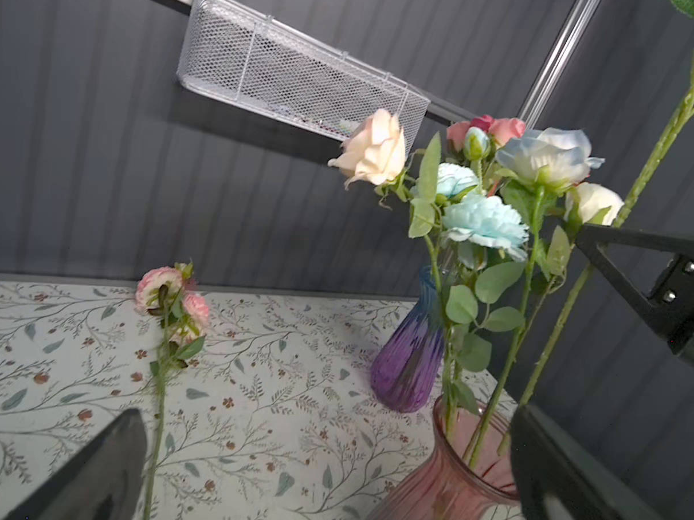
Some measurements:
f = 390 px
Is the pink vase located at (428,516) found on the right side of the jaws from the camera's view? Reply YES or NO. YES
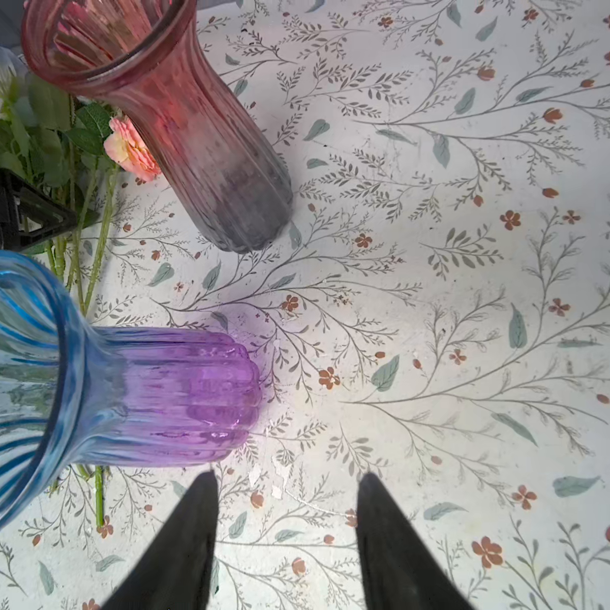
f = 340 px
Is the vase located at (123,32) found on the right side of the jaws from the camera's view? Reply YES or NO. NO
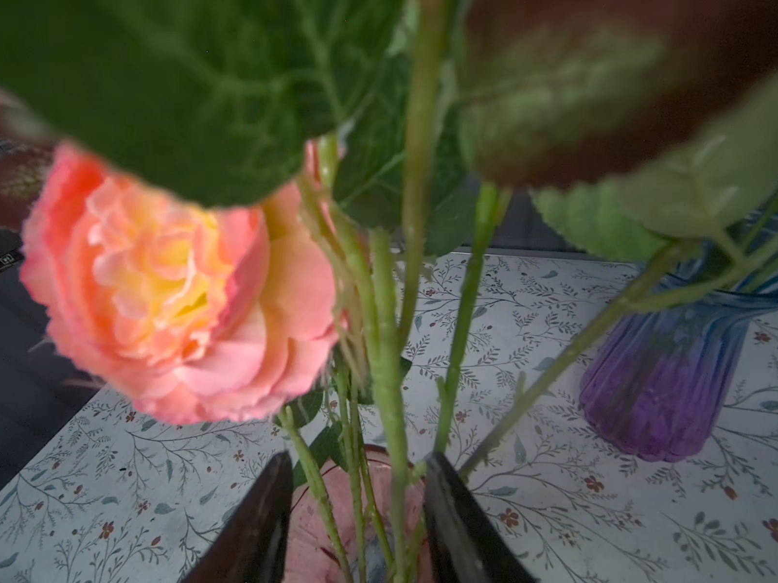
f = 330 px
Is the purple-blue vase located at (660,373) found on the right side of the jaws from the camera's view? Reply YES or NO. YES
